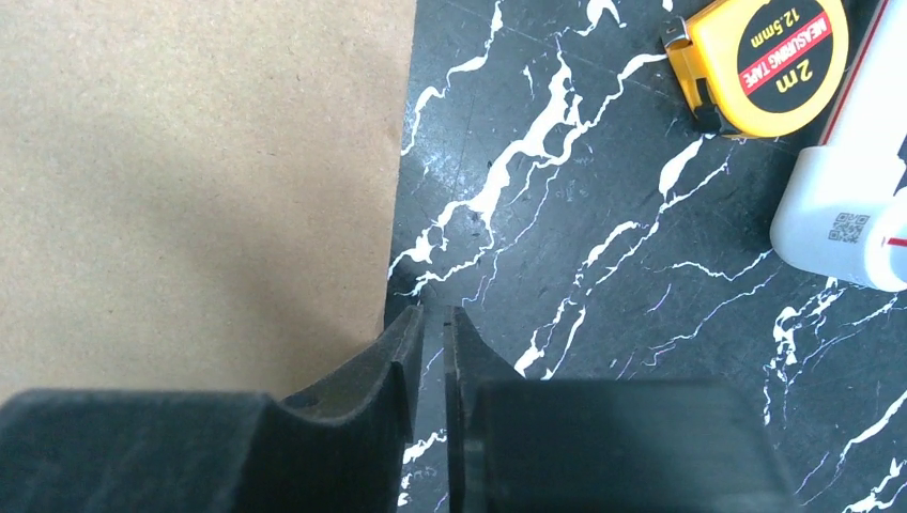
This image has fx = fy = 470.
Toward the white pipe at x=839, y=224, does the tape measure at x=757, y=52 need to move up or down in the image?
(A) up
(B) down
(B)
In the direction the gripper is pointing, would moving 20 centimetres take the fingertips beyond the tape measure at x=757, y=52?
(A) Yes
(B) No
(A)
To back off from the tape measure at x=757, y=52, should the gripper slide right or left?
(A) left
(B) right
(A)
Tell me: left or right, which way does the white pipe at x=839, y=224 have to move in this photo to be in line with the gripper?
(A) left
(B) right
(A)
